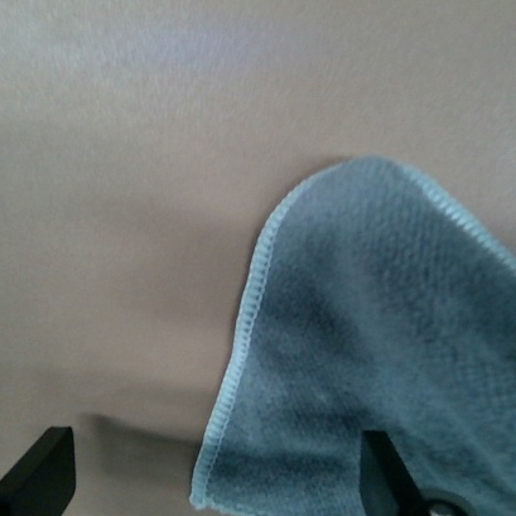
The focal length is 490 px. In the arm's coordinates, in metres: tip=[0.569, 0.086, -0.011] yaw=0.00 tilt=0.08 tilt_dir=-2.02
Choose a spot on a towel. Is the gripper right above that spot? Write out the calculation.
Towel: pixel (390, 318)
Spot straight below the gripper: (222, 442)
Error right in the image: about 0.051 m
Error up in the image: about 0.046 m
Image right, in the arm's axes = (cos(yaw), sin(yaw)) = (cos(0.00), sin(0.00)) = (1.000, 0.000)
Image up, in the arm's axes = (-sin(yaw), cos(yaw)) = (0.000, 1.000)
Move = error right * image right + error up * image up = 0.051 * (1.000, 0.000) + 0.046 * (0.000, 1.000) = (0.051, 0.046) m
Goal = tip + move = (0.569, 0.086) + (0.051, 0.046) = (0.620, 0.132) m
Distance to move = sqrt(0.051^2 + 0.046^2) = 0.069 m
Lined up (within 0.02 m)? 0.069 >= 0.02, so no
